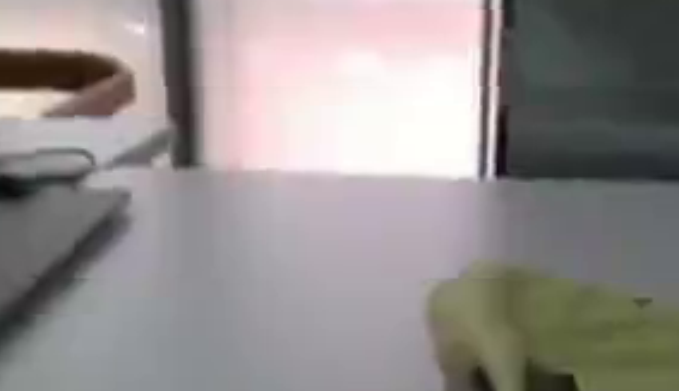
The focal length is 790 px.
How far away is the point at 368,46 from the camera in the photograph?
1.77 metres

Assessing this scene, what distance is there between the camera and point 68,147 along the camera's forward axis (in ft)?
2.51

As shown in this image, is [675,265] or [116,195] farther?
[116,195]

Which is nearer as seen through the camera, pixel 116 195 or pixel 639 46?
pixel 116 195

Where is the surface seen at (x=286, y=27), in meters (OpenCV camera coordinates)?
(-0.110, -0.375, 1.805)

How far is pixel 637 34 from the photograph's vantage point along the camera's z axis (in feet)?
4.78

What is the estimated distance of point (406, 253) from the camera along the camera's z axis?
48.3 centimetres

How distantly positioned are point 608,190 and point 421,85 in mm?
1180

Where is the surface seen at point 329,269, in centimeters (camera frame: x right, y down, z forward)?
(-0.4, 4.2, 45.5)

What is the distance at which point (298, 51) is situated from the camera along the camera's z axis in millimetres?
1811

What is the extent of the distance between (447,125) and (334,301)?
1402 millimetres

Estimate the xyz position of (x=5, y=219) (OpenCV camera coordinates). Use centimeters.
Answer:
(-19.7, 1.4, 51.0)

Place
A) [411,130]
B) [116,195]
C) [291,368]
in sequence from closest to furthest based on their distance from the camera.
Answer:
[291,368], [116,195], [411,130]

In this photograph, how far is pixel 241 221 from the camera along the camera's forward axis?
0.55 meters

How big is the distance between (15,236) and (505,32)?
729 millimetres

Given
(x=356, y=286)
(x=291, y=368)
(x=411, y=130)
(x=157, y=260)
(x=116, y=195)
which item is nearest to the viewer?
(x=291, y=368)

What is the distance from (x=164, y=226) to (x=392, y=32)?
129.1 cm

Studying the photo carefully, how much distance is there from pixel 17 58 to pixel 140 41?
0.26 meters

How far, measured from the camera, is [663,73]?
147.0cm

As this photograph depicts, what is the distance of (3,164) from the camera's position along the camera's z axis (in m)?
0.70

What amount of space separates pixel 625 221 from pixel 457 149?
1265 mm

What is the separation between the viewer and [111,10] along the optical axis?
1892mm

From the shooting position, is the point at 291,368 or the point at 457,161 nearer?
the point at 291,368
